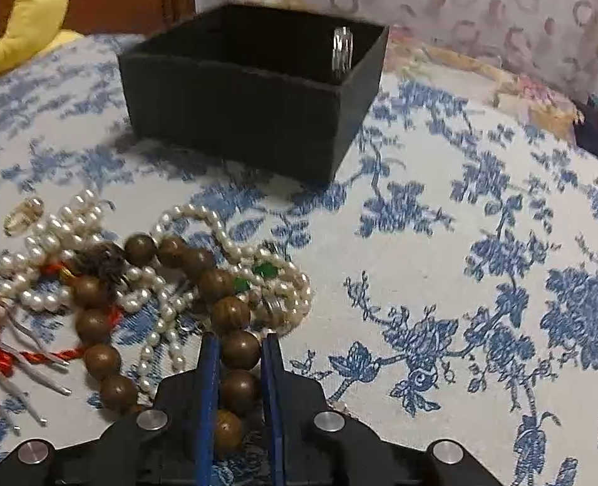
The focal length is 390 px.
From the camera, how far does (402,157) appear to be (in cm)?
22.2

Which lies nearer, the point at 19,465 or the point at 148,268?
the point at 19,465

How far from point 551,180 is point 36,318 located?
1.037 ft

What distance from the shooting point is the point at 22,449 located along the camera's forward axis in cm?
5.6

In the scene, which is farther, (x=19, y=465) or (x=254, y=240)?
(x=254, y=240)

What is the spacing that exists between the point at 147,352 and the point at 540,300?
0.18 metres

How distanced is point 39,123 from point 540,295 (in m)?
0.34

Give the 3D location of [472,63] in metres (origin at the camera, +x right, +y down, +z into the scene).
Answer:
(0.614, -0.604, 1.127)

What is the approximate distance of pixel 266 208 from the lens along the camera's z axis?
18.5 centimetres

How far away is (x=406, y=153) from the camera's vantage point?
0.744 feet

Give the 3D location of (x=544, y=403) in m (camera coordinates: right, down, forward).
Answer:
(0.105, 0.064, 0.127)

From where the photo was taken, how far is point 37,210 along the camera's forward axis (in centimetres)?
17.0

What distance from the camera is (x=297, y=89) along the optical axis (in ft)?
0.52

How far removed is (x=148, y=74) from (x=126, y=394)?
159mm

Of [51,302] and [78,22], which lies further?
[78,22]

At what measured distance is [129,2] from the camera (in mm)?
953

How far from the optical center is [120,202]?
0.594ft
